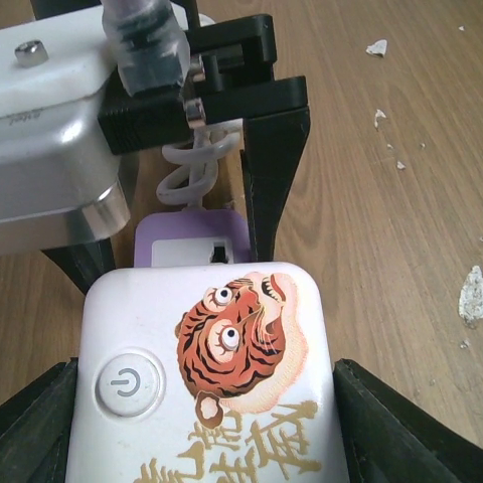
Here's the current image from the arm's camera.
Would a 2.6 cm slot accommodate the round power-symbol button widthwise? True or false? True
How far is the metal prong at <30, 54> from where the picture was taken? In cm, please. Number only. 7.1
